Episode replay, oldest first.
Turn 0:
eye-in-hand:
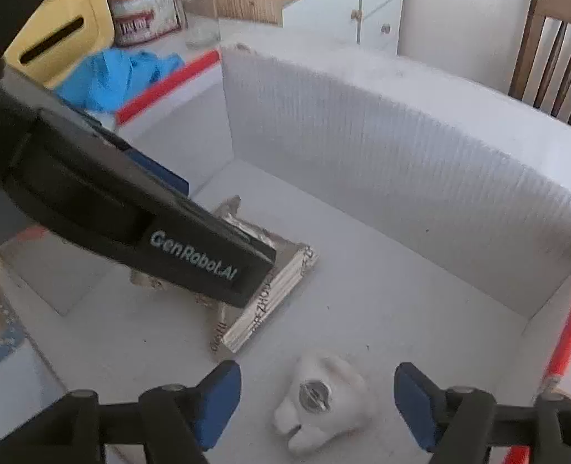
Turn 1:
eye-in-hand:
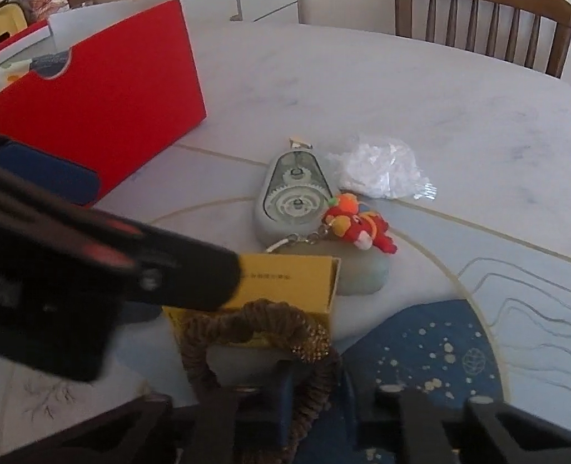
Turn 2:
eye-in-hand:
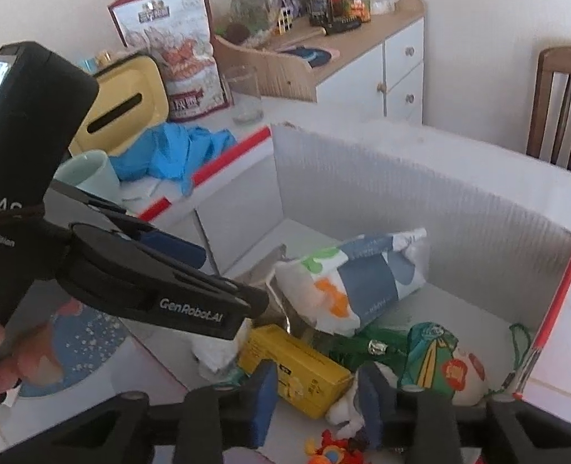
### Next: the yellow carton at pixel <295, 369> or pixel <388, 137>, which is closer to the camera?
The yellow carton at pixel <295, 369>

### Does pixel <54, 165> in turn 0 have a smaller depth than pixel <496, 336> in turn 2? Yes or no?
Yes

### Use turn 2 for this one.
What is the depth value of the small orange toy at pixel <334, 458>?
8.5 in

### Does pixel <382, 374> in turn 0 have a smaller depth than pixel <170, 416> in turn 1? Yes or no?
No

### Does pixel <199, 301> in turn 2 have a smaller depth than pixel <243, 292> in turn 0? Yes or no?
No

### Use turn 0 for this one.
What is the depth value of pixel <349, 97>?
9.4 in

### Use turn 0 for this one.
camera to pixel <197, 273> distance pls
4.5 in

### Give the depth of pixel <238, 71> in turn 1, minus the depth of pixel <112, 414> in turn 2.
13.4 in

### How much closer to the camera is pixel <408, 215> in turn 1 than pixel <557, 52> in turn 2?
20.5 in

